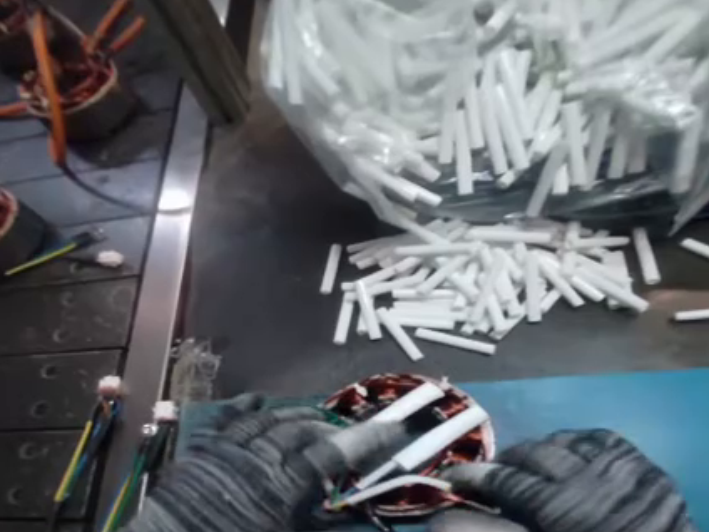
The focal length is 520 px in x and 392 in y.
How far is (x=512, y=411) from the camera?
13.48 inches

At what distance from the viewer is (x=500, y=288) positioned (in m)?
0.393

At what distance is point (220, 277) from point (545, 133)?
29.4 cm

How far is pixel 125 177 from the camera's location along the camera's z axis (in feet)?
2.106

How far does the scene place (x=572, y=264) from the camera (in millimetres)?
406

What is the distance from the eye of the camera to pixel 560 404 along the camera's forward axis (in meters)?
0.340

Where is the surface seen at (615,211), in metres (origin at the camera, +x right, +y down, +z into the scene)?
(0.189, -0.045, 0.427)

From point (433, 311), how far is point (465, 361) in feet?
0.189

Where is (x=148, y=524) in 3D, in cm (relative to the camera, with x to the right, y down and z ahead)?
(-9.8, 15.6, 20.6)

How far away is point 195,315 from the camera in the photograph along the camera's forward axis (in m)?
0.481

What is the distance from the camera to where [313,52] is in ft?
1.137

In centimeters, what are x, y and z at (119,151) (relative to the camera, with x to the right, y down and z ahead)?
(-27.1, -16.0, 67.2)

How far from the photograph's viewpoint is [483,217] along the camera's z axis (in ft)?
1.320

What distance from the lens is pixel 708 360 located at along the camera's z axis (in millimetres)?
354
